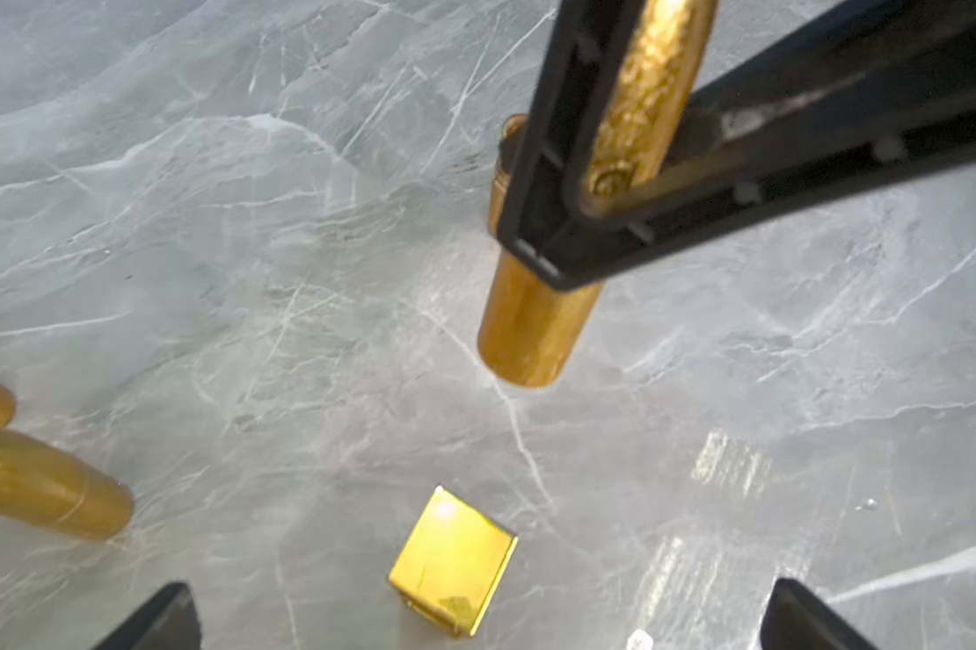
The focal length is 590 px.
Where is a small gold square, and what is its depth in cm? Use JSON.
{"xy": [453, 560], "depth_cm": 13.5}
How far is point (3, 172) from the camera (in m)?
0.27
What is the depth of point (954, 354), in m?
0.25
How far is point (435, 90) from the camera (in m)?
0.31
